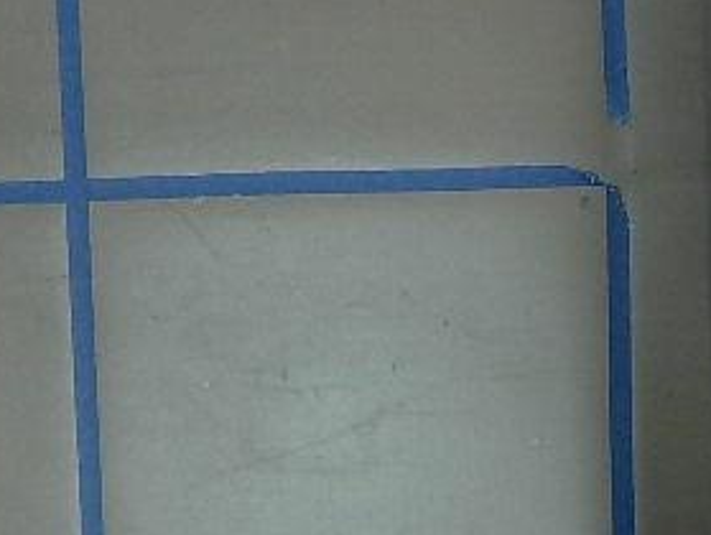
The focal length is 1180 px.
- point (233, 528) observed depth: 22 inches.
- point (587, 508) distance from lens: 21 inches.
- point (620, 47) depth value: 20 inches.
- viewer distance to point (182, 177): 21 inches.
